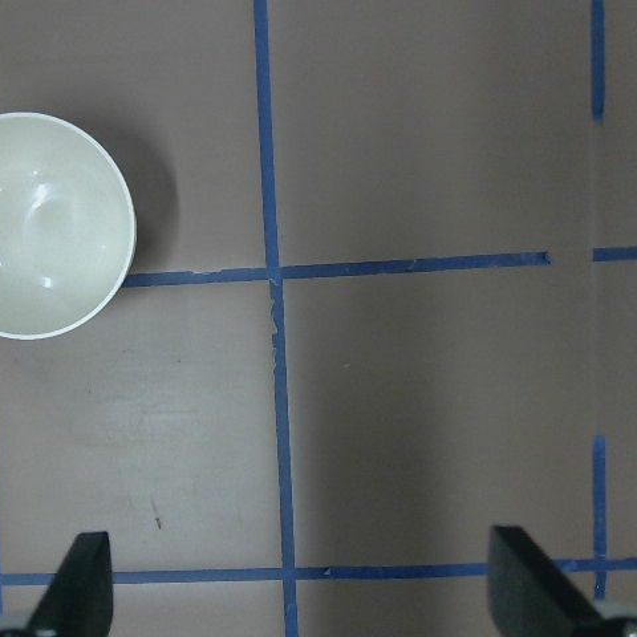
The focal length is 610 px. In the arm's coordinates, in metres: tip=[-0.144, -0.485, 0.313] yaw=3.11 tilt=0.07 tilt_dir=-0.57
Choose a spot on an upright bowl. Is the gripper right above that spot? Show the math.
Upright bowl: pixel (25, 226)
Where the gripper would land: (288, 366)
Error right in the image ≈ -0.202 m
Error up in the image ≈ 0.111 m
Image right, in the arm's axes = (cos(yaw), sin(yaw)) = (cos(3.11), sin(3.11)) = (-1.000, 0.032)
Image up, in the arm's axes = (-sin(yaw), cos(yaw)) = (-0.032, -1.000)
Move = error right × image right + error up × image up = -0.202 × (-1.000, 0.032) + 0.111 × (-0.032, -1.000) = (0.198, -0.117) m
Goal = tip + move = (-0.144, -0.485) + (0.198, -0.117) = (0.054, -0.602) m
Length of the move = √(0.198² + (-0.117)²) = 0.230 m
Lined up (within 0.02 m)? 0.230 ≥ 0.02, so no
